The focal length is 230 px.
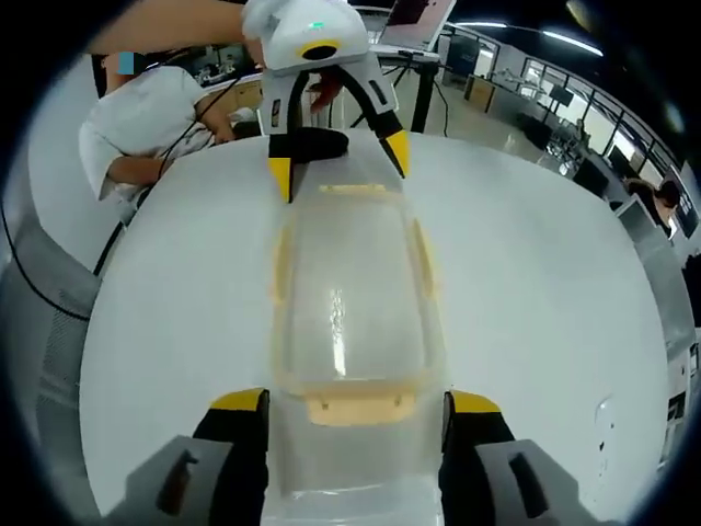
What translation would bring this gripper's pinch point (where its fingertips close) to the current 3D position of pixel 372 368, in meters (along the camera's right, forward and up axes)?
(0.002, 0.011, -0.001)

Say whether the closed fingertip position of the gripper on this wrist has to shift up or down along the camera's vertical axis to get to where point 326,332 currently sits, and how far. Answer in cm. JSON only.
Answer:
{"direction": "up", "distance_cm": 2.1}

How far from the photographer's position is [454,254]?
0.190m

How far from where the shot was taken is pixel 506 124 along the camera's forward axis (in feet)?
8.609

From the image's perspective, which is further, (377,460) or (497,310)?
(497,310)

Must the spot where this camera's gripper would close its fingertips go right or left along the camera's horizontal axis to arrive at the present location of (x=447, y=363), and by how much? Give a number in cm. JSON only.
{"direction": "right", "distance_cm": 5.4}

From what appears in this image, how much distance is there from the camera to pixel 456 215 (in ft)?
0.712

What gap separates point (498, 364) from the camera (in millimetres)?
139

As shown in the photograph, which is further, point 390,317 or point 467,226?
point 467,226

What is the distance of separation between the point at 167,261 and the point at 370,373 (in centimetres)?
21.8

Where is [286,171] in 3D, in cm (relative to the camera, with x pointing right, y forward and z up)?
(-6.0, 18.9, 10.0)

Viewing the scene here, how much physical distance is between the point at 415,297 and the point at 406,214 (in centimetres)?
8.9

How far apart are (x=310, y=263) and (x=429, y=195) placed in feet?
0.496

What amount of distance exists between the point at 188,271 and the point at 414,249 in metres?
0.204

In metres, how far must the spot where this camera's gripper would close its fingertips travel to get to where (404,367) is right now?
0.026

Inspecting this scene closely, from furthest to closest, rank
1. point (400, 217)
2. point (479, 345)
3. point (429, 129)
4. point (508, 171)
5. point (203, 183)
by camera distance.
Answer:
1. point (429, 129)
2. point (508, 171)
3. point (203, 183)
4. point (400, 217)
5. point (479, 345)

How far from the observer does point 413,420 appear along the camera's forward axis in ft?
0.401

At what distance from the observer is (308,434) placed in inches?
4.59

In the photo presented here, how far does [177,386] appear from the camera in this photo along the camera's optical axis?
0.122m

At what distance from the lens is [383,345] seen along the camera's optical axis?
0.147 m

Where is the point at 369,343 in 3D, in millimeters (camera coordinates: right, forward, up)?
(11, 148, -42)

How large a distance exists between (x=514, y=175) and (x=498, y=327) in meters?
0.293

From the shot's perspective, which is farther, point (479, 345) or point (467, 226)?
point (467, 226)

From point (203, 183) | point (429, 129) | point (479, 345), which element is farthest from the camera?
point (429, 129)

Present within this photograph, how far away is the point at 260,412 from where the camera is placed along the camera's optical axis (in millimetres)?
89

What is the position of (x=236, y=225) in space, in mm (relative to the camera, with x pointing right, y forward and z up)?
(-114, 202, 54)

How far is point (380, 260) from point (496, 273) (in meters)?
0.110
